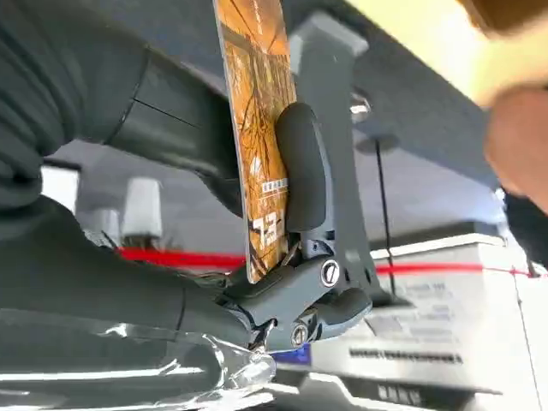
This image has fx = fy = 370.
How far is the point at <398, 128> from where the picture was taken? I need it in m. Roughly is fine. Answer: 2.1 m
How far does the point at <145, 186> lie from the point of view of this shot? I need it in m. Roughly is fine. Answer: 2.7 m
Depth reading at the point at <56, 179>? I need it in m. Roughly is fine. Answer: 2.4 m
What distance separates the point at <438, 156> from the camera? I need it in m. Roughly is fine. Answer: 2.5 m
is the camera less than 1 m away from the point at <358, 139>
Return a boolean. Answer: false
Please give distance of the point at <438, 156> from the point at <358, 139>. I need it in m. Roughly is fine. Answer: 0.7 m
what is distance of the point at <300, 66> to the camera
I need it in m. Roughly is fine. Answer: 1.3 m
